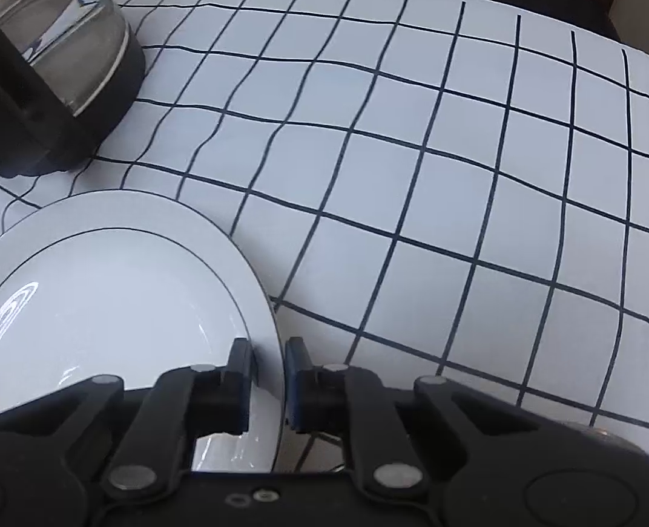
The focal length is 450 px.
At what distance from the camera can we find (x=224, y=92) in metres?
0.248

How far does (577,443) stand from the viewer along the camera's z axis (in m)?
0.064

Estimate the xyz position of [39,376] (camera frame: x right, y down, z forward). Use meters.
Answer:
(-0.131, 0.055, 0.176)

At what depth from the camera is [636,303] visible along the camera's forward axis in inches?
6.90

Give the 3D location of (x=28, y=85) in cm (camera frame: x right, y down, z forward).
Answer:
(-12.9, -7.9, 15.6)

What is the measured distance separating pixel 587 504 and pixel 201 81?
27.6 centimetres

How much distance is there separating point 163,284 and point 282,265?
55mm

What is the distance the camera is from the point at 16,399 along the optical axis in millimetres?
172

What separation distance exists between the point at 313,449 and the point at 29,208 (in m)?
0.224

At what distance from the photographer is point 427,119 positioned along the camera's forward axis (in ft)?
0.730

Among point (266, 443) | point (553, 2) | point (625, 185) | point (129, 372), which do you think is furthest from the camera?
point (553, 2)

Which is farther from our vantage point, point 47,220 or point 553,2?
point 553,2

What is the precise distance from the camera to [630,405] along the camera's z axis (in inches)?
6.32

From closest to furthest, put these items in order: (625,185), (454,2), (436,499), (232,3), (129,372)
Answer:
1. (436,499)
2. (129,372)
3. (625,185)
4. (454,2)
5. (232,3)

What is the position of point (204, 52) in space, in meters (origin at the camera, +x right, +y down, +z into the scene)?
(-0.075, -0.138, 0.264)

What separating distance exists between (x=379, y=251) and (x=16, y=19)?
21.3 centimetres

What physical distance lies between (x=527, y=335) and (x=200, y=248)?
0.142 metres

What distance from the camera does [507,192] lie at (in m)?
0.203

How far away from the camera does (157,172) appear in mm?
233

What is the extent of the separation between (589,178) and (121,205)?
0.228 m

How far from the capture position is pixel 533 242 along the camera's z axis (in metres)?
0.193

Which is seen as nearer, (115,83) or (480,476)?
(480,476)

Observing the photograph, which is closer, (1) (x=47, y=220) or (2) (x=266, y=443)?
(2) (x=266, y=443)
